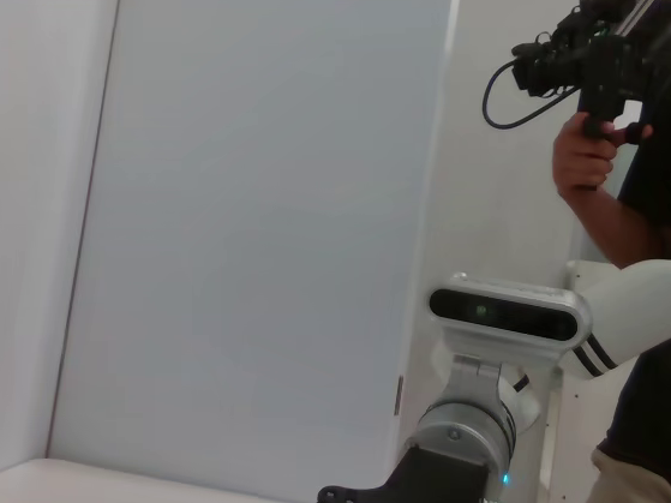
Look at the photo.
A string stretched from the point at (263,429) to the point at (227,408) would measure 45mm.
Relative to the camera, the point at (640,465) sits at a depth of 892mm.
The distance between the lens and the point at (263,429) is 785mm.
